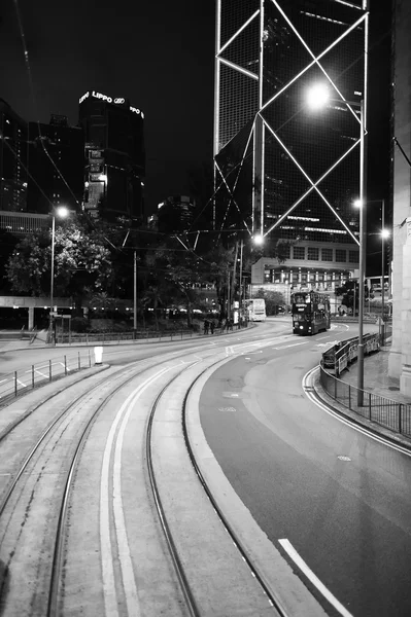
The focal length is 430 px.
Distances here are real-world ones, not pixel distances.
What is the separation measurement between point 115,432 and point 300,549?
668 centimetres

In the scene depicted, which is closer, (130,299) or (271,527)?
(271,527)

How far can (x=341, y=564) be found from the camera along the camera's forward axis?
221 inches

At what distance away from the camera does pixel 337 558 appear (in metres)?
5.74

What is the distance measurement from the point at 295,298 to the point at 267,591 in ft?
136

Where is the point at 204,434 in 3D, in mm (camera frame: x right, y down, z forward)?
(-28, 3435, 11602)

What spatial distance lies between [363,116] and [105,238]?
112 feet

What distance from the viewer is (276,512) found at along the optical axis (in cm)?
702

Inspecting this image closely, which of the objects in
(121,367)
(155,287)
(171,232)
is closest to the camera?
(121,367)

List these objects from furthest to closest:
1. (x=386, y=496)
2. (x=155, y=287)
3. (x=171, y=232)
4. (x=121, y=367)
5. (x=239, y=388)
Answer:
(x=171, y=232) → (x=155, y=287) → (x=121, y=367) → (x=239, y=388) → (x=386, y=496)

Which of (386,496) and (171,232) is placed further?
(171,232)

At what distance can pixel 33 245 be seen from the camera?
4303cm

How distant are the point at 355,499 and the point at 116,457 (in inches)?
200

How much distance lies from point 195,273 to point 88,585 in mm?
45530

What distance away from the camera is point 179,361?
87.0ft

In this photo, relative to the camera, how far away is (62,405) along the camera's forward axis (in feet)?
48.0

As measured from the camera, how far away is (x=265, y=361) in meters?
27.0

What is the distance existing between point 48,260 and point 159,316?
23460mm

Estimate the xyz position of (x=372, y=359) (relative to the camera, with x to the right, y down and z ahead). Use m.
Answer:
(10.78, 3.29, 27.53)

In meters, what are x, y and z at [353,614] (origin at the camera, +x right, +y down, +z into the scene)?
(1.62, 3.34, 4.65)

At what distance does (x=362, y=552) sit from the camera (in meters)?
5.90

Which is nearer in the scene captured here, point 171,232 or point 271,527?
point 271,527

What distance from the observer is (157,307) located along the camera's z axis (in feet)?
177
